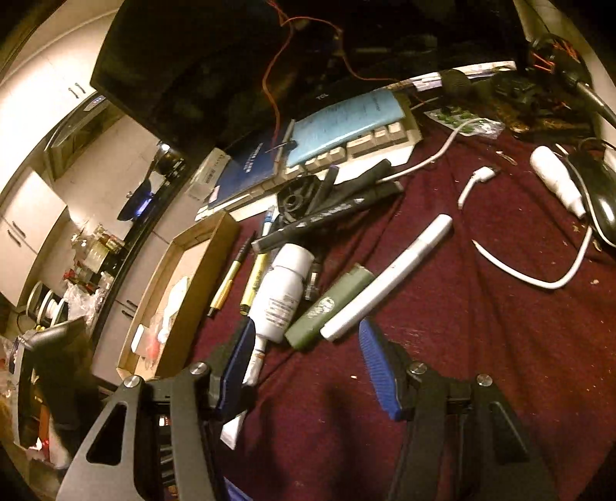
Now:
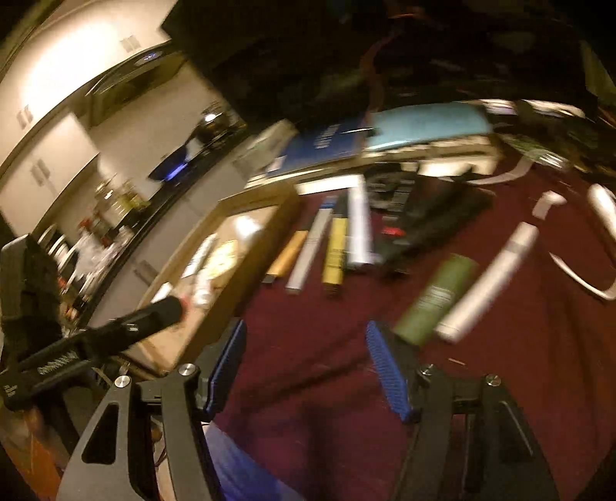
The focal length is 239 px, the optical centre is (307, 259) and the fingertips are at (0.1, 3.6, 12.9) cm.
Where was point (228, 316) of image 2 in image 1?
[187, 349]
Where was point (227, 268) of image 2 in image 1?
[182, 305]
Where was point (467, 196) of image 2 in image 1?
[369, 198]
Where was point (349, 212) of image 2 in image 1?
[266, 236]
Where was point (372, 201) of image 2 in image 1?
[285, 222]
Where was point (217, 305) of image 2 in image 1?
[172, 343]
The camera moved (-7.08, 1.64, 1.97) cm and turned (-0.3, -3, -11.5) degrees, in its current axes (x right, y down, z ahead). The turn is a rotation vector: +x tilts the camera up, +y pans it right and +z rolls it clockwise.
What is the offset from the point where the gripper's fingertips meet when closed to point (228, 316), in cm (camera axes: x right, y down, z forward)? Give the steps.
Same point in image 1: (187, 349)
Lens distortion: too large to triangulate
Estimated depth ≈ 24.0 cm
Right of the camera ≈ -8.4 cm
Down from the camera ≈ 6.1 cm
Offset = (right, down, depth) - fingertips = (-8.4, 6.1, 24.0) - (0.1, 3.6, 12.9) = (-8.5, 2.5, 11.1) cm
Between the fingers? no
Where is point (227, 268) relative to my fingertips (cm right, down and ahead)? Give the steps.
Same point in image 1: (182, 305)
Lens distortion: too large to triangulate
Estimated depth ≈ 28.2 cm
Right of the camera ≈ -9.8 cm
Down from the camera ≈ 1.1 cm
Offset = (right, down, depth) - fingertips = (-9.8, 1.1, 28.2) - (0.1, 3.6, 12.9) = (-9.9, -2.5, 15.3) cm
Between the fingers? no
